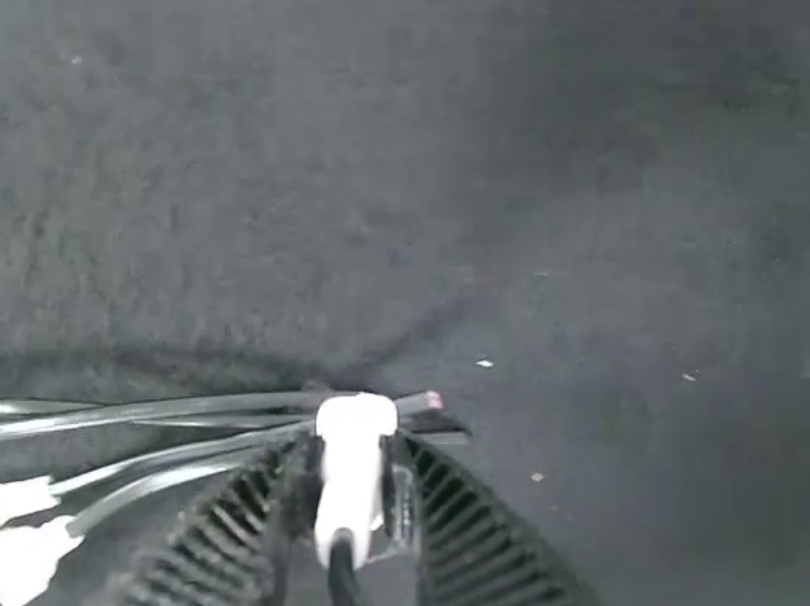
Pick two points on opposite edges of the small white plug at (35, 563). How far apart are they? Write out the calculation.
Physical span ≈ 2.0 cm
Opposite edges: (15, 528), (47, 584)
Apparent span = sqrt((47 - 15)^2 + (584 - 528)^2) = 64 px
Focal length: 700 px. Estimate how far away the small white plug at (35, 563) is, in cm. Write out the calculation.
Depth = focal length * physical span / apparent span = 700 * 2.0 / 64 = 21.9 cm
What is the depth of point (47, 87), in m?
0.19
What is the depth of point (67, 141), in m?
0.19
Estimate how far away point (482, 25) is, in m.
0.17
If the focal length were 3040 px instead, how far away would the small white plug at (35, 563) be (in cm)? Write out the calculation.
Depth = focal length * physical span / apparent span = 3040 * 2.0 / 64 = 95.0 cm
